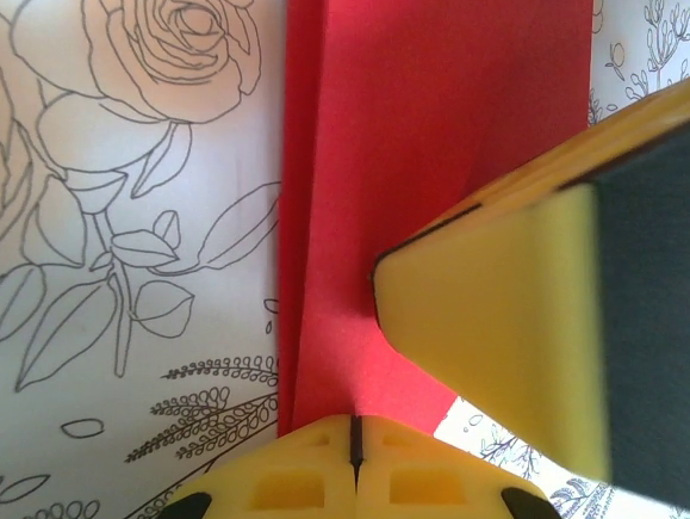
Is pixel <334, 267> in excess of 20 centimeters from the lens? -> No
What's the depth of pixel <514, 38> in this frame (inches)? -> 4.4 inches
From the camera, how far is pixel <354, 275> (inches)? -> 3.5 inches
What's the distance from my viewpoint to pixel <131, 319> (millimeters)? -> 70 millimeters
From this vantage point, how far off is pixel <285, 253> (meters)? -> 0.083 meters
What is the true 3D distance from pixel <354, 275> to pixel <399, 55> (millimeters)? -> 44 millimeters
